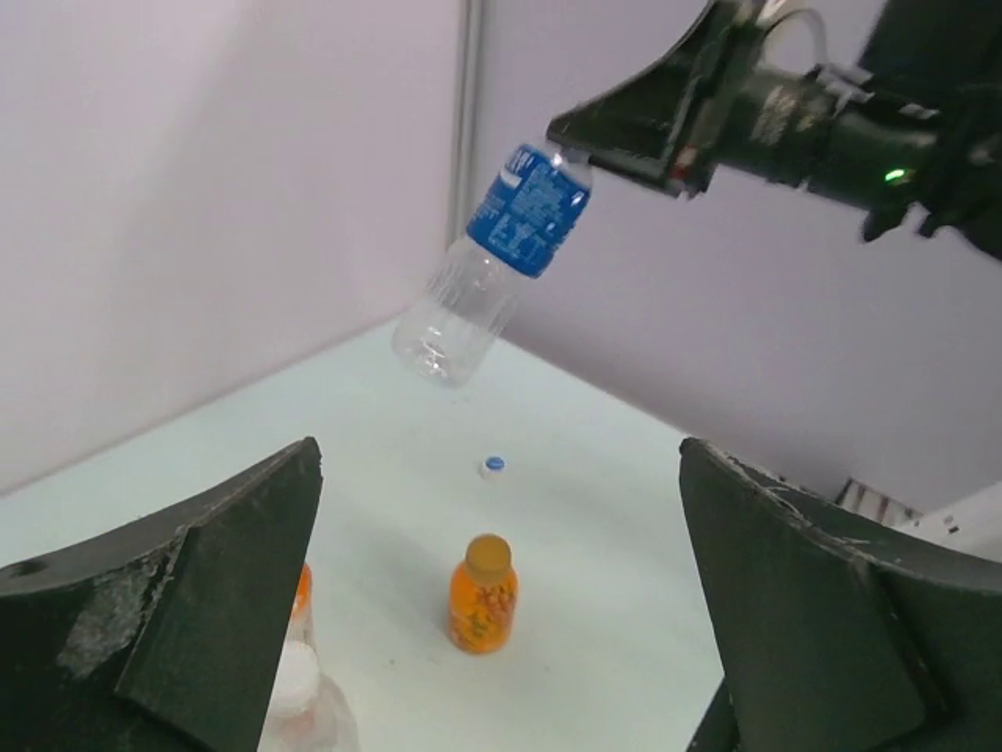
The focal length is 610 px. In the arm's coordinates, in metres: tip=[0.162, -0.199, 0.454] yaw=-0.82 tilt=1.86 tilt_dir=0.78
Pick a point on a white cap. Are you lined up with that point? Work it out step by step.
White cap: at (298, 677)
Going straight down, the gripper lands: below the image
Gap right in the image ≈ -0.086 m
Gap up in the image ≈ 0.066 m
Image right, in the arm's axes = (cos(yaw), sin(yaw)) = (cos(-0.82), sin(-0.82)) = (0.682, -0.731)
Image up, in the arm's axes = (-sin(yaw), cos(yaw)) = (0.731, 0.682)
Move = gap right × image right + gap up × image up = -0.086 × (0.682, -0.731) + 0.066 × (0.731, 0.682) = (-0.010, 0.108) m
Goal = tip + move = (0.162, -0.199) + (-0.010, 0.108) = (0.152, -0.091) m
Length of the move = √((-0.010)² + 0.108²) = 0.108 m
Lined up (within 0.02 m)? 0.108 ≥ 0.02, so no
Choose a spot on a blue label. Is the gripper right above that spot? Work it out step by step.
Blue label: at (534, 204)
Going straight down, the gripper lands: below the image
Gap right in the image ≈ 0.024 m
Gap up in the image ≈ 0.279 m
Image right, in the arm's axes = (cos(yaw), sin(yaw)) = (cos(-0.82), sin(-0.82)) = (0.682, -0.731)
Image up, in the arm's axes = (-sin(yaw), cos(yaw)) = (0.731, 0.682)
Move = gap right × image right + gap up × image up = 0.024 × (0.682, -0.731) + 0.279 × (0.731, 0.682) = (0.220, 0.173) m
Goal = tip + move = (0.162, -0.199) + (0.220, 0.173) = (0.382, -0.026) m
Length of the move = √(0.220² + 0.173²) = 0.280 m
Lined up (within 0.02 m)? 0.280 ≥ 0.02, so no
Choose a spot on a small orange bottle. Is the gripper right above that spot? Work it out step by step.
Small orange bottle: at (486, 583)
Going straight down, the gripper lands: below the image
Gap right in the image ≈ 0.021 m
Gap up in the image ≈ 0.228 m
Image right, in the arm's axes = (cos(yaw), sin(yaw)) = (cos(-0.82), sin(-0.82)) = (0.682, -0.731)
Image up, in the arm's axes = (-sin(yaw), cos(yaw)) = (0.731, 0.682)
Move = gap right × image right + gap up × image up = 0.021 × (0.682, -0.731) + 0.228 × (0.731, 0.682) = (0.181, 0.140) m
Goal = tip + move = (0.162, -0.199) + (0.181, 0.140) = (0.343, -0.059) m
Length of the move = √(0.181² + 0.140²) = 0.229 m
Lined up (within 0.02 m)? 0.229 ≥ 0.02, so no
